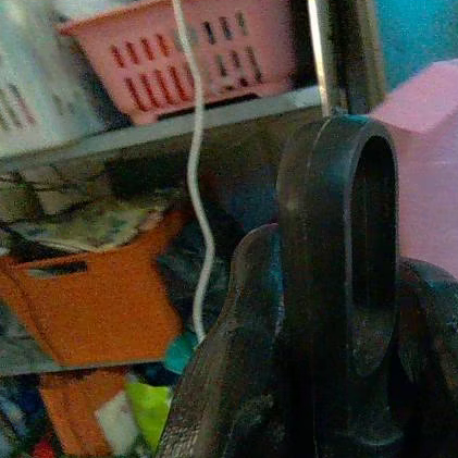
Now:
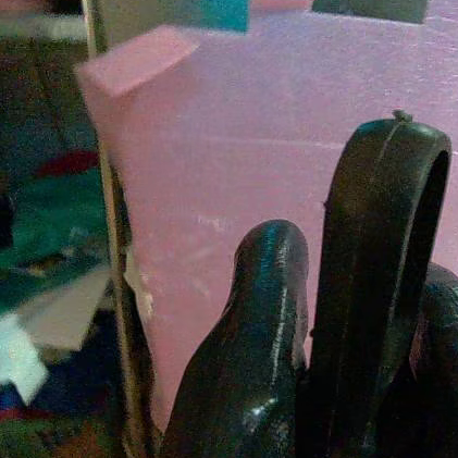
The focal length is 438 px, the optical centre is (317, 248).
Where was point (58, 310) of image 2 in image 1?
hidden
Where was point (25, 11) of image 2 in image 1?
[276, 93]
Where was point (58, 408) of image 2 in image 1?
hidden
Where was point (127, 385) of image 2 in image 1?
hidden
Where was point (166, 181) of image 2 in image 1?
[439, 205]
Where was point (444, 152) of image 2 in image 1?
on the gripper
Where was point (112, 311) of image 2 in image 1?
hidden
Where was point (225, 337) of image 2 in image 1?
on the gripper
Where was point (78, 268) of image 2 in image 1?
hidden
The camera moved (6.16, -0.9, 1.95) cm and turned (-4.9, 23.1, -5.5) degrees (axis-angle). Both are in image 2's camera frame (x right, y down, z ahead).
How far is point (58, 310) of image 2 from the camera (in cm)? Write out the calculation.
Same point in image 1: hidden, so can't triangulate
Estimated depth ~ 54.9 cm
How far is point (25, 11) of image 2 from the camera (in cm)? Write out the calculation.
Same point in image 1: (276, 93)
Lens distortion: too large to triangulate
Estimated depth ~ 41.4 cm
